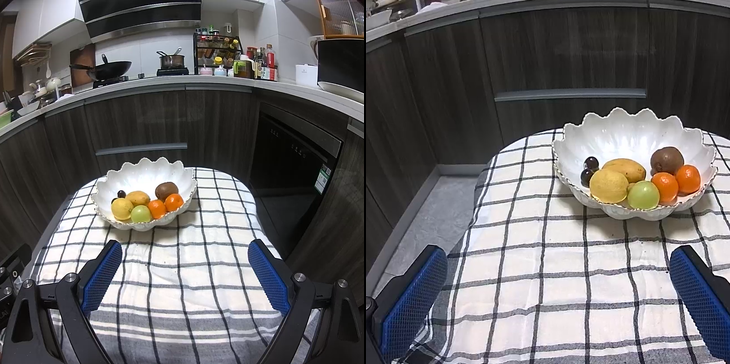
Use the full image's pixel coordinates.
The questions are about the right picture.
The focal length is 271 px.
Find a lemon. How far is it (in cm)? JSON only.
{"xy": [609, 186], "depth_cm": 39.7}
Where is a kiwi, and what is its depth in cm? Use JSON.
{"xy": [667, 159], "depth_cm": 43.5}
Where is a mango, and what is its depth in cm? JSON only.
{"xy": [625, 169], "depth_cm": 44.0}
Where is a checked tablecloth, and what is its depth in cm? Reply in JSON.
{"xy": [561, 289], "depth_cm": 32.1}
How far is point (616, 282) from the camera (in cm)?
32.1
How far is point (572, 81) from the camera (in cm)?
96.3
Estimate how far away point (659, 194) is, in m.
0.39
